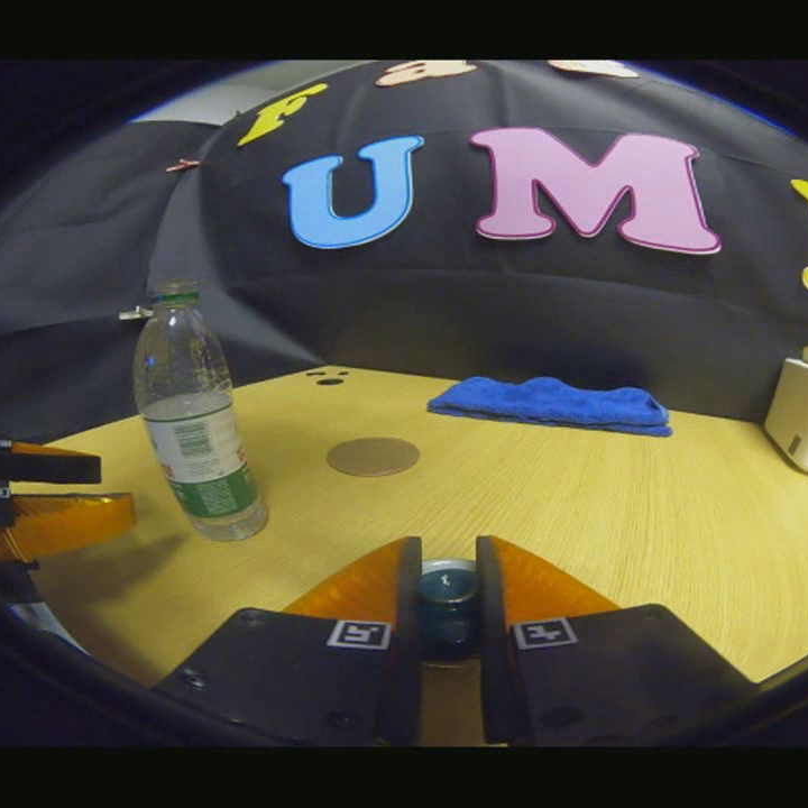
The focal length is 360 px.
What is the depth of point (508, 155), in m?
0.439
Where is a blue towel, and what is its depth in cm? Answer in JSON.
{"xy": [547, 402], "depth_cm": 52.8}
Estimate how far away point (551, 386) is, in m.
0.575
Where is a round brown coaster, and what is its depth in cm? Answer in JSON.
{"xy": [367, 456], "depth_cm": 40.2}
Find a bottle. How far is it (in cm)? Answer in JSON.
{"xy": [182, 374], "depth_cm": 17.6}
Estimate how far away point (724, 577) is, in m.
0.177
